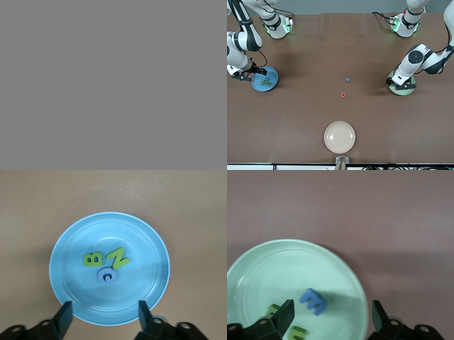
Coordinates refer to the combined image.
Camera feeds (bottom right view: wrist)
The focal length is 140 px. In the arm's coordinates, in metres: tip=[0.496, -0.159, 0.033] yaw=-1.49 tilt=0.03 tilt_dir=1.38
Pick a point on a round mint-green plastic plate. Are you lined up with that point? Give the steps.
Round mint-green plastic plate: at (344, 272)
Spot straight below the gripper: (335, 297)
Gap right in the picture: about 0.013 m
Gap up in the picture: about 0.039 m
Picture right, in the arm's axes = (cos(yaw), sin(yaw)) = (cos(-1.49), sin(-1.49)) = (0.081, -0.997)
Picture up, in the arm's axes = (-sin(yaw), cos(yaw)) = (0.997, 0.081)
Move = gap right * picture right + gap up * picture up = 0.013 * (0.081, -0.997) + 0.039 * (0.997, 0.081) = (0.040, -0.010) m
New position = tip + move = (0.496, -0.159) + (0.040, -0.010) = (0.536, -0.169) m
Length of the move = sqrt(0.040^2 + (-0.010)^2) = 0.041 m
Lined up (within 0.02 m)? 0.041 >= 0.02, so no
